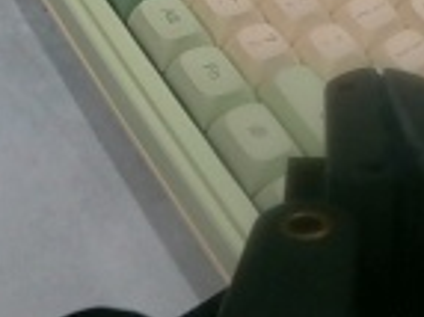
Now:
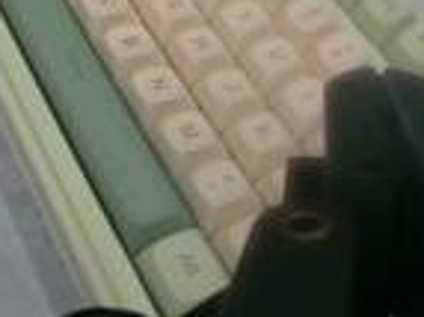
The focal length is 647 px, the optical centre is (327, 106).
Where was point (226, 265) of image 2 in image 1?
[203, 21]
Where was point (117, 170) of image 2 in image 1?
out of view
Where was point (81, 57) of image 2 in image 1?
out of view
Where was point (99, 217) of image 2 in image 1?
out of view
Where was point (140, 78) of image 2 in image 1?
out of view
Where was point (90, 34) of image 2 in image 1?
out of view
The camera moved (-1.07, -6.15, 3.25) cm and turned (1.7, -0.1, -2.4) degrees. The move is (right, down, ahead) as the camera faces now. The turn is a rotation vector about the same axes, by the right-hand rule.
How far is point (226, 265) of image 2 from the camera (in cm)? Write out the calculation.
In image 1: (203, 21)
Lens distortion: small
Without the rotation = (203, 21) rotated by (-1.7, 0.1, 2.4) degrees = (208, 35)
Disparity in y = 35 - 265 = -230 px
Pixels from centre = 35 - 106 = -71 px
Depth = (focal length × move down - pixels from centre × move ahead) / disparity = (647 × (-6.15) - (-71) × 3.25) / (-230) = (-3979.05 - (-230.75)) / (-230) = -3748.3 / (-230) = 16.3 cm
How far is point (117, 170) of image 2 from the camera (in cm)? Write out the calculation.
In image 1: out of view, so can't triangulate
Estimated depth ≈ 17.0 cm
